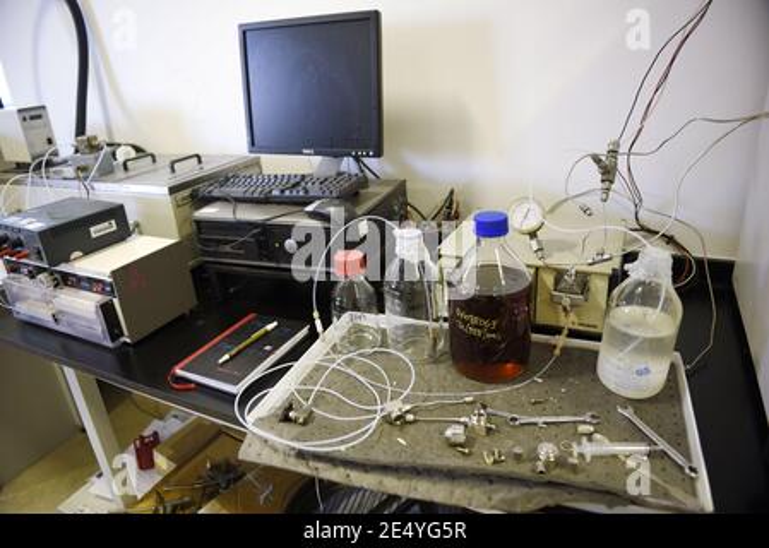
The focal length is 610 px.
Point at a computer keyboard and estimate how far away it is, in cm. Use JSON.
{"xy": [281, 187], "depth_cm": 145.2}
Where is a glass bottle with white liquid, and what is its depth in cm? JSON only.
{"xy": [641, 327], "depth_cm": 103.7}
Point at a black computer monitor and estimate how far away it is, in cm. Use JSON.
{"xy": [314, 84], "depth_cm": 149.4}
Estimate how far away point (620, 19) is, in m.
1.322
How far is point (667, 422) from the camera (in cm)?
98.9
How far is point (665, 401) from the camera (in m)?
1.033
